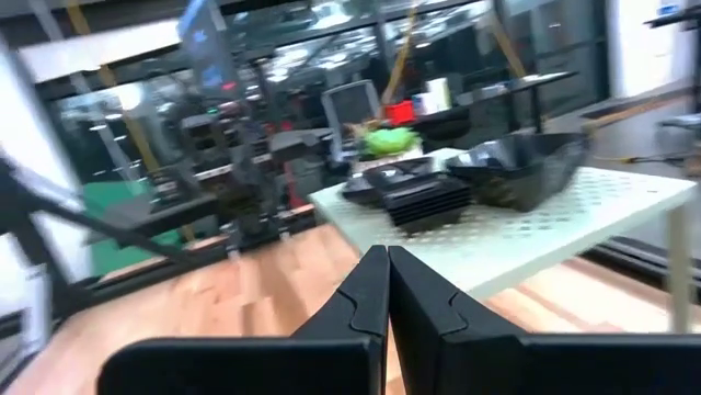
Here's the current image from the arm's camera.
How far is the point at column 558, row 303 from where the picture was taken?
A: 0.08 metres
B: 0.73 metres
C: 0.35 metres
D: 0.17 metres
C
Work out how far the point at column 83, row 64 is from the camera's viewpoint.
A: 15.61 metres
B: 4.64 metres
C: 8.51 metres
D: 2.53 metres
D
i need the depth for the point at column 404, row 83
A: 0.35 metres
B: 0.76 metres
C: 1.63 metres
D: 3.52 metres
D
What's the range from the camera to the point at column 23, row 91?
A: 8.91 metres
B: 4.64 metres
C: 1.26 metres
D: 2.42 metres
D
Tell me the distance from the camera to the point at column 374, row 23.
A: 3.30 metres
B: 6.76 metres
A
